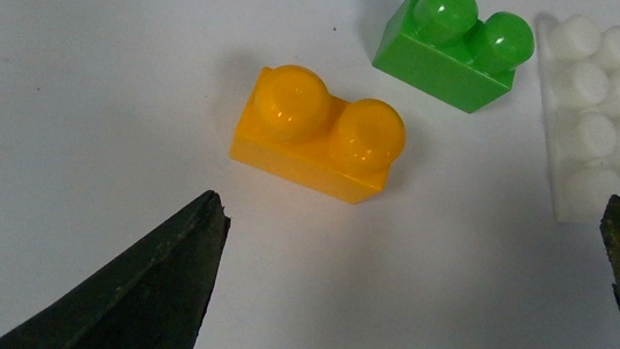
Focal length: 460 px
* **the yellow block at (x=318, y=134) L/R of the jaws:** Left
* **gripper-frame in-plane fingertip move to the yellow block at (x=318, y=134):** Left: 2.8 cm; down: 2.3 cm
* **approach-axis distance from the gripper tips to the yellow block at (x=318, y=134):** 7.1 cm
